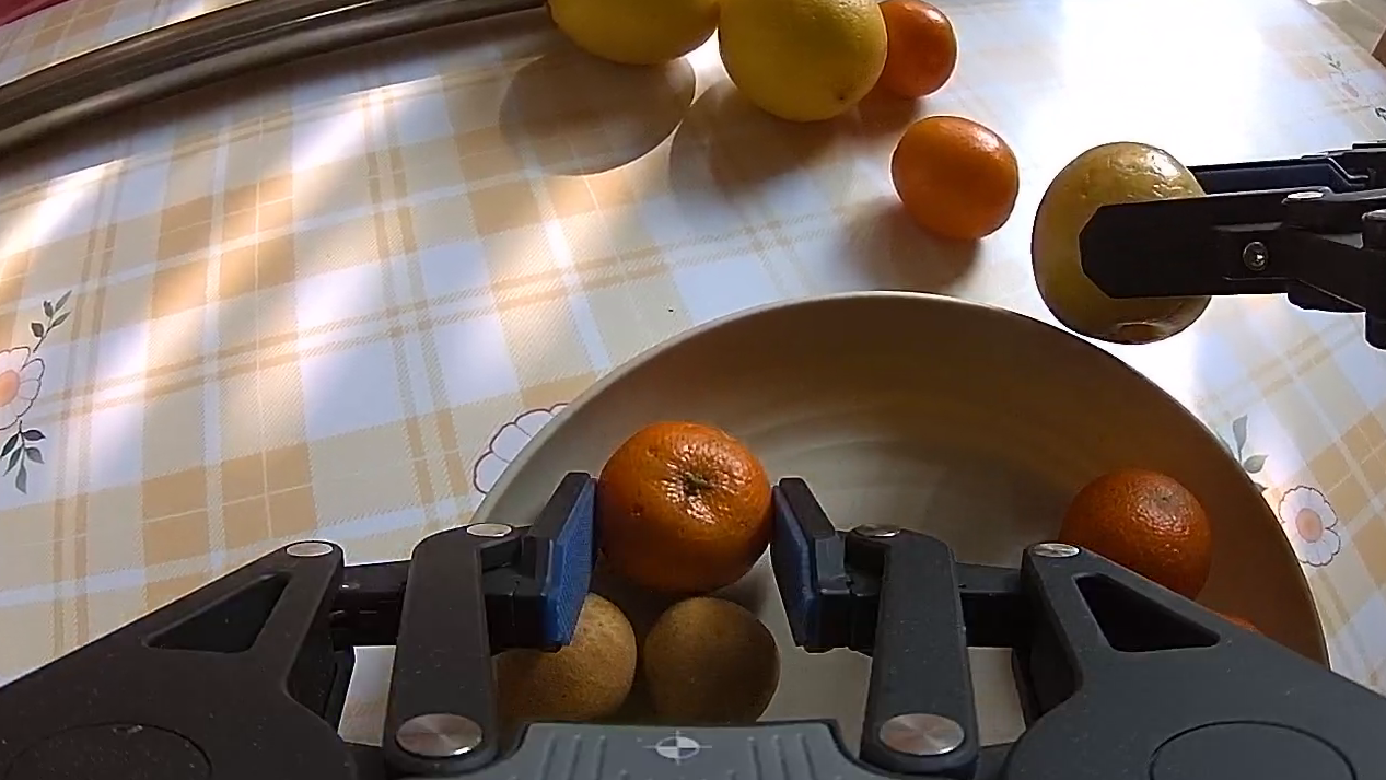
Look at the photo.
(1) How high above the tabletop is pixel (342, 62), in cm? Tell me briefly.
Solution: Pixel (342, 62) is 0.0 cm above the tabletop.
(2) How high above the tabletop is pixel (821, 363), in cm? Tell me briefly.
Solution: Relative to the tabletop, the height of pixel (821, 363) is 1.8 cm.
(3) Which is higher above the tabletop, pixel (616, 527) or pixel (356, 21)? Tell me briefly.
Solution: Of pixel (616, 527) and pixel (356, 21), pixel (616, 527) is higher.
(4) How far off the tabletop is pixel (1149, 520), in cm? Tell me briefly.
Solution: Relative to the tabletop, the height of pixel (1149, 520) is 3.1 cm.
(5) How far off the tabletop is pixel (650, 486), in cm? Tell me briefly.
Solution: Relative to the tabletop, the height of pixel (650, 486) is 4.1 cm.
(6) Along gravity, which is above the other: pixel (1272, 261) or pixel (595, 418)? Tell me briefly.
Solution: Of pixel (1272, 261) and pixel (595, 418), pixel (1272, 261) is higher.
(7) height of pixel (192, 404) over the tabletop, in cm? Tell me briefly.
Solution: Pixel (192, 404) is 0.0 cm above the tabletop.
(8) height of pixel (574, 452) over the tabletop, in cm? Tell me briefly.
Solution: Relative to the tabletop, the height of pixel (574, 452) is 2.2 cm.
